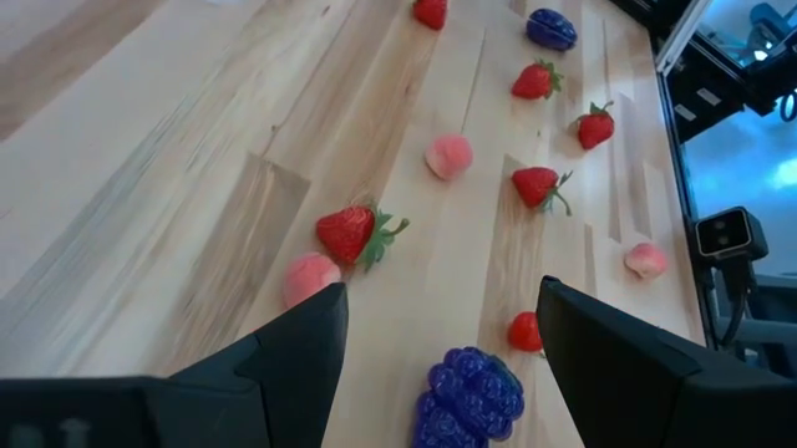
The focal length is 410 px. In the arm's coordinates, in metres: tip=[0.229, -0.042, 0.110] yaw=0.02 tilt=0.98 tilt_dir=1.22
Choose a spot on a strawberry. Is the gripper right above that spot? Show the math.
Strawberry: pixel (353, 233)
Spot straight below the gripper: (312, 374)
Error right in the picture ≈ 0.006 m
Error up in the picture ≈ 0.070 m
Picture right, in the arm's axes = (cos(yaw), sin(yaw)) = (cos(0.02), sin(0.02)) = (1.000, 0.020)
Picture up, in the arm's axes = (-sin(yaw), cos(yaw)) = (-0.020, 1.000)
Move = error right × picture right + error up × picture up = 0.006 × (1.000, 0.020) + 0.070 × (-0.020, 1.000) = (0.005, 0.070) m
Target = tip + move = (0.229, -0.042) + (0.005, 0.070) = (0.234, 0.028) m
Length of the move = √(0.005² + 0.070²) = 0.070 m
Lined up (within 0.02 m)? 0.070 ≥ 0.02, so no
